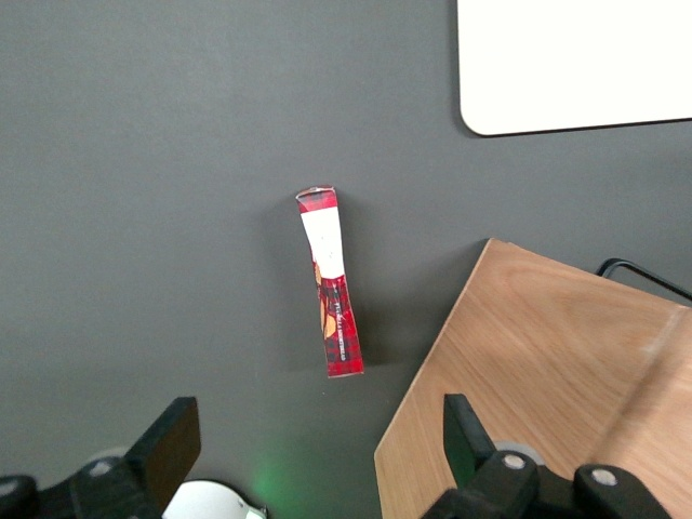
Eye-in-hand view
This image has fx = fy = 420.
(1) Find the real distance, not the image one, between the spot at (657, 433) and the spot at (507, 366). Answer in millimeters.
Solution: About 152 mm.
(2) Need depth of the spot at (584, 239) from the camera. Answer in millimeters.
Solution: Around 556 mm.
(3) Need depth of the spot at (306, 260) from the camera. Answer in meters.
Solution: Somewhere near 0.545 m.
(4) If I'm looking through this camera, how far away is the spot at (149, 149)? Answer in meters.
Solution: Approximately 0.507 m.
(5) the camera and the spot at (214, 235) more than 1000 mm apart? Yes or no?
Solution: No.
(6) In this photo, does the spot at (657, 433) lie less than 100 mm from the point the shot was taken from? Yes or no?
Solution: No.
